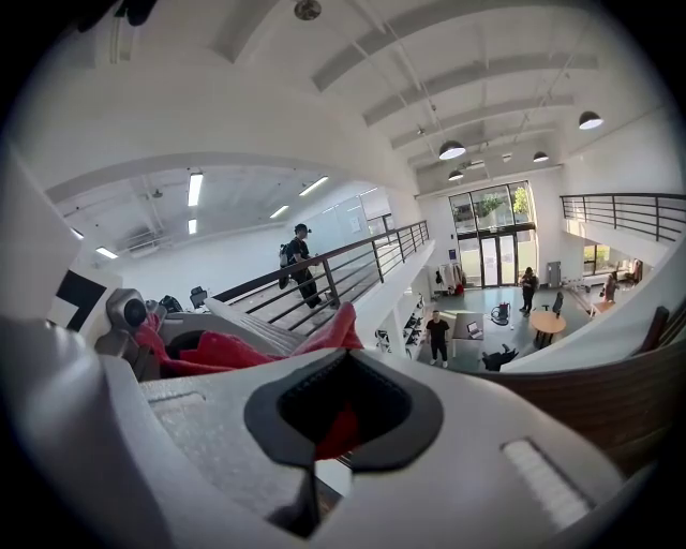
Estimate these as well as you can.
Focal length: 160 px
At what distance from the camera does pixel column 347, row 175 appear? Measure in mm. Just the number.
2359
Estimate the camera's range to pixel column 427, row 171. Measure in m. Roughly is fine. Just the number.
5.54
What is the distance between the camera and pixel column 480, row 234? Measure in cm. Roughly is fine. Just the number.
542
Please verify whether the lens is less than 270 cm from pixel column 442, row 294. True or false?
False
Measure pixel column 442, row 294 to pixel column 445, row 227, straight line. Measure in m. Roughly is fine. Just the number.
2.94
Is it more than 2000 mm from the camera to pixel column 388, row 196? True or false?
True
